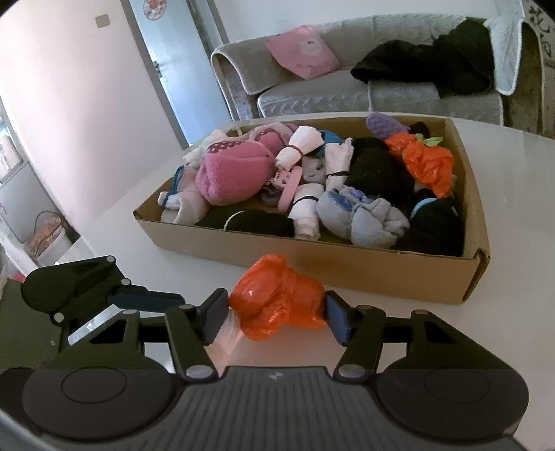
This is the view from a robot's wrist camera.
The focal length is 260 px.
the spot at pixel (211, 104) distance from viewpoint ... 81 in.
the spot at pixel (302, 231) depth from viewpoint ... 8 in.
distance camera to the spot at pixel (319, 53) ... 49 in.
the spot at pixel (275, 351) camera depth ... 6 in.
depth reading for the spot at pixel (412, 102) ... 32 in.
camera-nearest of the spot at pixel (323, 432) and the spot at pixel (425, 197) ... The spot at pixel (323, 432).
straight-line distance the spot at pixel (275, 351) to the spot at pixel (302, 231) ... 4 in.
